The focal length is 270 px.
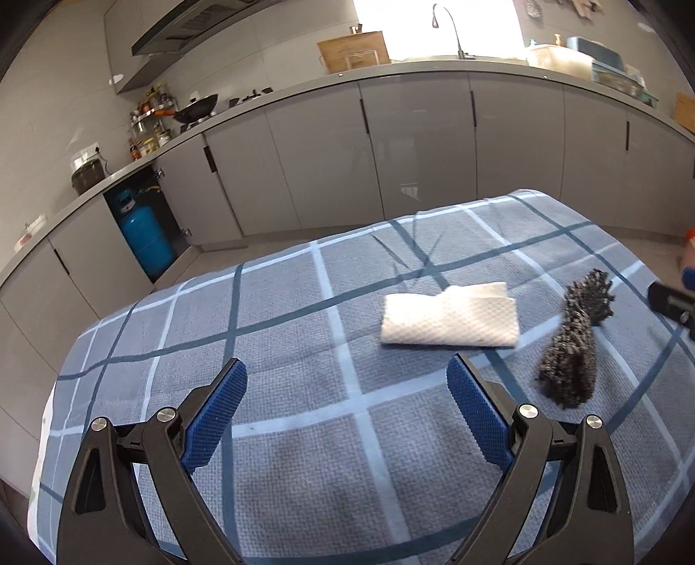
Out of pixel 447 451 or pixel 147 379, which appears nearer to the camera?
pixel 447 451

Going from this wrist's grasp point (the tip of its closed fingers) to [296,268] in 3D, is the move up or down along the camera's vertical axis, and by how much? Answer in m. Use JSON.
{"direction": "up", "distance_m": 0.054}

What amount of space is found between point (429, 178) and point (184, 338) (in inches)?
41.44

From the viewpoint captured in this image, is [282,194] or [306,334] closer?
[306,334]

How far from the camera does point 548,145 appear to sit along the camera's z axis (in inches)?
29.26

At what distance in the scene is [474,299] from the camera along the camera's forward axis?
18.6 centimetres

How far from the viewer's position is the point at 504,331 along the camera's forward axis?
172mm

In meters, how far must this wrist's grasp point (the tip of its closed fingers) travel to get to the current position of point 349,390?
0.061

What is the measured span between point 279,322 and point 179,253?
1.733 meters

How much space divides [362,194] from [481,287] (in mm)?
1033

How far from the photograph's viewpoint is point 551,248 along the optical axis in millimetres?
239

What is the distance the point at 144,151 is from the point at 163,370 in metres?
1.806

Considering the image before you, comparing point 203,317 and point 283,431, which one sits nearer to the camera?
point 283,431

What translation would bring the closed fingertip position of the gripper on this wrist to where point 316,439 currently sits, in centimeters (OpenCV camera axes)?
(-1.8, 6.6, 2.3)

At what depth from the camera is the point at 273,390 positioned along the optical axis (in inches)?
7.48

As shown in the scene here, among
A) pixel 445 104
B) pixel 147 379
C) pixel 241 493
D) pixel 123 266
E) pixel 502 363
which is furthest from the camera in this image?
pixel 123 266

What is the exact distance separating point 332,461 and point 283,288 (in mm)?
186

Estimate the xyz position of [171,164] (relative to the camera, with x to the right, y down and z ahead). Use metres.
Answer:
(-0.999, -0.700, 1.201)

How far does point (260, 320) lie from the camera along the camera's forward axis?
0.254 metres

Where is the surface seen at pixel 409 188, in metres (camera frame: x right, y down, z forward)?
(0.279, -0.411, 1.068)

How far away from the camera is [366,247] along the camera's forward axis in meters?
0.304

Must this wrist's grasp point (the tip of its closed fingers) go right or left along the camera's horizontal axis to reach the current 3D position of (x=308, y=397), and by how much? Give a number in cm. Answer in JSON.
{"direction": "left", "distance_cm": 2.5}

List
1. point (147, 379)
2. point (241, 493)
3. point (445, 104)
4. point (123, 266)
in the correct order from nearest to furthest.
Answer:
point (241, 493) < point (147, 379) < point (445, 104) < point (123, 266)

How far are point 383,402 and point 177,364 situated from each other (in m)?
0.206

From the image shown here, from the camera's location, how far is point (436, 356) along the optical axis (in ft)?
0.599

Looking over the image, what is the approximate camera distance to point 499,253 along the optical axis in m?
0.252

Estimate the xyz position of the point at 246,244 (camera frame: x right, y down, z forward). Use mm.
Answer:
(-577, -238, 1503)
